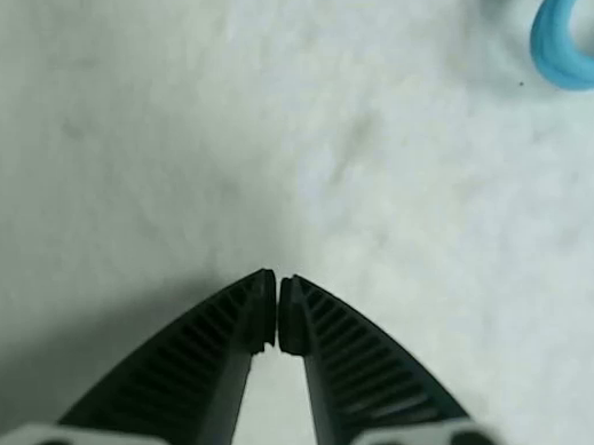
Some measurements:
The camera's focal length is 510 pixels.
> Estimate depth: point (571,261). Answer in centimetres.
About 16.5 centimetres
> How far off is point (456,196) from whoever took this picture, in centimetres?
About 16.0 centimetres
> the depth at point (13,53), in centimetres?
About 14.1 centimetres
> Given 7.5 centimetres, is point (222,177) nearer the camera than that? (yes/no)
No
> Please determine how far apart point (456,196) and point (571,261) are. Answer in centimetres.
About 4.4 centimetres
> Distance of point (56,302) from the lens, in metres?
About 0.140 metres
